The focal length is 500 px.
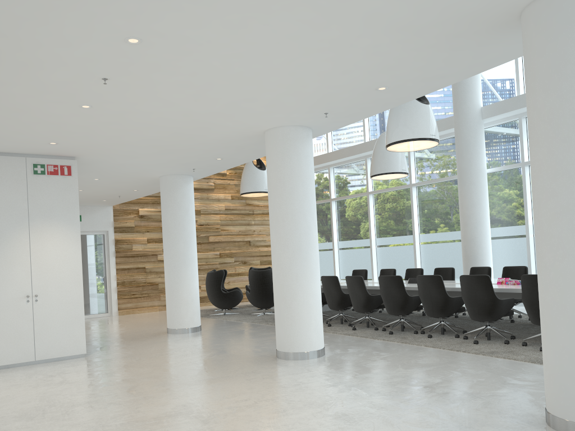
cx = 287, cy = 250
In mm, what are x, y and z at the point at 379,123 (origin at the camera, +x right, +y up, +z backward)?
(2725, 3726, -14690)

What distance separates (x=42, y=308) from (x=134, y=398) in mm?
3134

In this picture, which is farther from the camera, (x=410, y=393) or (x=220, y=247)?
(x=220, y=247)

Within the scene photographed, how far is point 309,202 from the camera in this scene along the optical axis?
666cm

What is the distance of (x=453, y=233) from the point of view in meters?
12.9

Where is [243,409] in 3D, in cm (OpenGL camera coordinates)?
(-39, -144, -449)

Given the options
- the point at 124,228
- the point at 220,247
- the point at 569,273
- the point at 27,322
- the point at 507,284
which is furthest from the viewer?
the point at 220,247

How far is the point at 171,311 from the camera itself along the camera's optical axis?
9.68m

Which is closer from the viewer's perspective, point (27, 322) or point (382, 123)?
point (27, 322)

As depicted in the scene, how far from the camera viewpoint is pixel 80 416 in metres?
4.58

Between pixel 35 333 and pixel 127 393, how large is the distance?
9.20 ft

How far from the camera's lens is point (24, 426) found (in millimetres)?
4358

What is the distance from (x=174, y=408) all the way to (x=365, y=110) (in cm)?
403

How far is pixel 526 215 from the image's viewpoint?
437 inches

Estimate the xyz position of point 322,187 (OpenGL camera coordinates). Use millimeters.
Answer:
(1155, 2084, -16658)

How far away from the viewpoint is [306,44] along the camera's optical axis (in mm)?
4114

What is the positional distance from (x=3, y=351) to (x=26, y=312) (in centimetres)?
61

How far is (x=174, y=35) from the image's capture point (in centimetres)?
381

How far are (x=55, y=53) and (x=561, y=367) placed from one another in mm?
4536

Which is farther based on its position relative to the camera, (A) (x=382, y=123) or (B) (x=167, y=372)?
(A) (x=382, y=123)

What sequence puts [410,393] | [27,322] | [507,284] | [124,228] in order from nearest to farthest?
[410,393]
[27,322]
[507,284]
[124,228]

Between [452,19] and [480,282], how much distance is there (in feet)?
13.1

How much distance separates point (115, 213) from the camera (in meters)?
14.1
